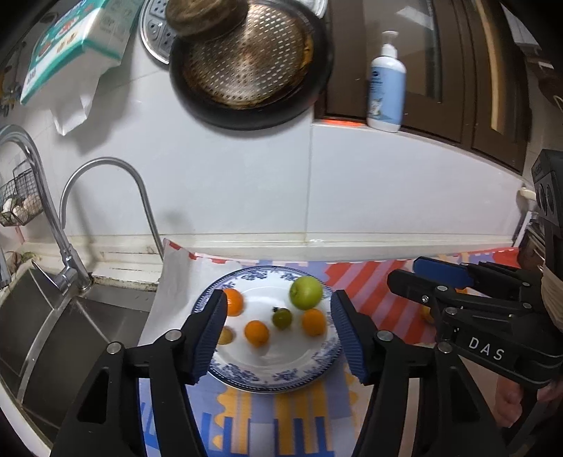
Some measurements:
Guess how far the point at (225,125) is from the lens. about 10.5 in
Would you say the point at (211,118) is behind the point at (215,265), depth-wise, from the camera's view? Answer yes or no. no
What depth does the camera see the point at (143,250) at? about 15.1 in
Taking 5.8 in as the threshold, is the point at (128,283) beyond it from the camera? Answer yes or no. yes
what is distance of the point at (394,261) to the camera about 15.2 in
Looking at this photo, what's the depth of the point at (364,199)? about 13.5 in
